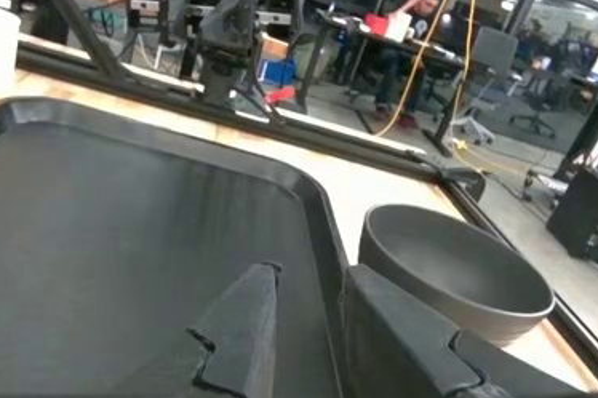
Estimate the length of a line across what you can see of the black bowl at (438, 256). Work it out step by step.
Physical size: about 14.7 cm
Edge pixels: (370, 213), (538, 321)
Apparent size = sqrt((538 - 370)^2 + (321 - 213)^2) = 200 px
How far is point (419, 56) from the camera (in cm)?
384.0
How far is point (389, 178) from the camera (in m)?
0.755
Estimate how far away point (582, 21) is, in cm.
400.5
